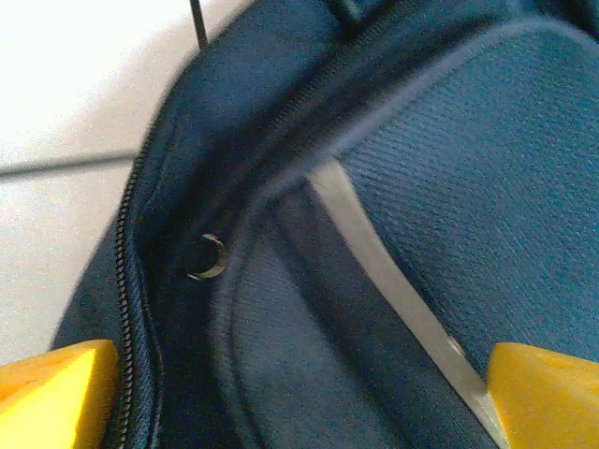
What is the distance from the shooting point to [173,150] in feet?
0.409

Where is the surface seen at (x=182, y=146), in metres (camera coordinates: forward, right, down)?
(0.126, -0.039, -0.027)

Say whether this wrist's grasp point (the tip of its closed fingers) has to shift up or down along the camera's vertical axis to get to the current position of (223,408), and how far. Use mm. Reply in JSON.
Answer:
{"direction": "down", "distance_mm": 21}

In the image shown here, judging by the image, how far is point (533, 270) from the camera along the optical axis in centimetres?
11.6

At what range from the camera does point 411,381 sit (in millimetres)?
106

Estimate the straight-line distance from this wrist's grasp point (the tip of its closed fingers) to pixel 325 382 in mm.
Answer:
23

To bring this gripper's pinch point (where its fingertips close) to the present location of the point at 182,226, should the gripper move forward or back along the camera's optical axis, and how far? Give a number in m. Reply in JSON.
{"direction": "forward", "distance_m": 0.026}

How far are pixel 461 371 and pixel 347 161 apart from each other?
2.68 inches

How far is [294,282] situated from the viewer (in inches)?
4.44

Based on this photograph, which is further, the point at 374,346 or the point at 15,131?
the point at 15,131

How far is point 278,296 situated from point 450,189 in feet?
0.202

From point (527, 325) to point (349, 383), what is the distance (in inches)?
2.29

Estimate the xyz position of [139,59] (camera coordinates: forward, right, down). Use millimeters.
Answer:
(147, -63, -67)

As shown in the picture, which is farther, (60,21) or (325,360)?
(60,21)

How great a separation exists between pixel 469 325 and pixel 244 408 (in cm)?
7.1

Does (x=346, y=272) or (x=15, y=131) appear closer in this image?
(x=346, y=272)

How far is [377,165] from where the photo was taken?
0.350 ft

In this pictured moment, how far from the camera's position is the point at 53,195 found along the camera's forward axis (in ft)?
0.440

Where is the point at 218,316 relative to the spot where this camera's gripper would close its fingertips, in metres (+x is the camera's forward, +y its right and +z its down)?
(0.018, -0.025, -0.007)

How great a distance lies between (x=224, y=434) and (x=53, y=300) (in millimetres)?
76

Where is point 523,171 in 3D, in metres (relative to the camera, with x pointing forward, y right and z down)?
(0.120, 0.074, -0.018)

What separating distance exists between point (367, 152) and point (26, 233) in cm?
12.1

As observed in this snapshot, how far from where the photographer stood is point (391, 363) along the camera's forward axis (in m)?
0.107

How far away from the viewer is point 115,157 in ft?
0.462

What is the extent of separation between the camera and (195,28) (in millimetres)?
154
